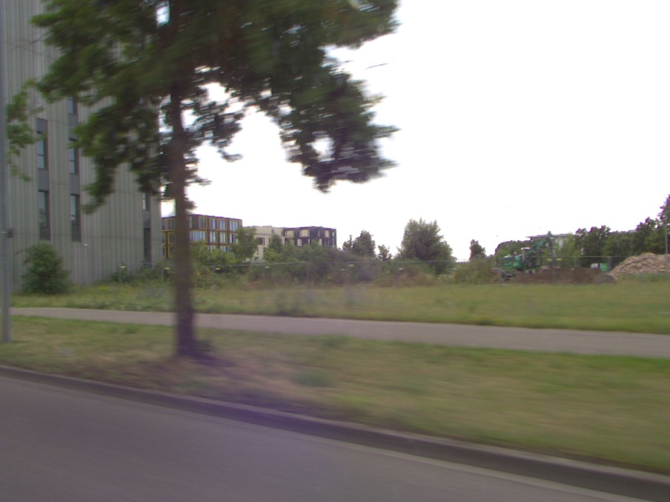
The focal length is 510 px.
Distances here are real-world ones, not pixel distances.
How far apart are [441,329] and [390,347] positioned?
8.77 ft

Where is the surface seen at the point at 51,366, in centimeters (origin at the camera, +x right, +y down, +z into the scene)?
(-432, 169, 757)

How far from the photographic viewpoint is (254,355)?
8721 millimetres

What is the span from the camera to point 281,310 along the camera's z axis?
49.5ft

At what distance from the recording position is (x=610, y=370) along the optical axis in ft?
23.9

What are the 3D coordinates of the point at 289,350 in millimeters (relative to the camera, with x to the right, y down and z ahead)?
(-840, 1755, 9243)

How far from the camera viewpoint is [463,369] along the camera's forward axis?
7540mm

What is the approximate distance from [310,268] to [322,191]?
33.7 m

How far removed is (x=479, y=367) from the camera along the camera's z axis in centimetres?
770

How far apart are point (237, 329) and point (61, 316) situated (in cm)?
747

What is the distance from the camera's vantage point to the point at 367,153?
6461 millimetres

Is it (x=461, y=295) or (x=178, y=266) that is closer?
(x=178, y=266)

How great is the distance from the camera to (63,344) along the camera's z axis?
33.6ft

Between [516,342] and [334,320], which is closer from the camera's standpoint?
[516,342]

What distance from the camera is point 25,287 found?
30418 mm

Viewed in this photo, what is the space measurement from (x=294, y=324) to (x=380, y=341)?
368 cm

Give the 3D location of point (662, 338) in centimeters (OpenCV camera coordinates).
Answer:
(626, 161, 982)

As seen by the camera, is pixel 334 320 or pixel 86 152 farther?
pixel 334 320

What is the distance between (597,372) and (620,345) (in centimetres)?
224

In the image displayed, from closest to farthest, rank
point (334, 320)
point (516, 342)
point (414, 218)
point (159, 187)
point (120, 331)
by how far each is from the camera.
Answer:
1. point (516, 342)
2. point (159, 187)
3. point (120, 331)
4. point (334, 320)
5. point (414, 218)

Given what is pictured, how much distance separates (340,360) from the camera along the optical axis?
835cm

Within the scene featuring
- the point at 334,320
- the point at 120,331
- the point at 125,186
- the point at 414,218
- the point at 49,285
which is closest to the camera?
the point at 120,331

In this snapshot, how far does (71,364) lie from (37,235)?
105 ft
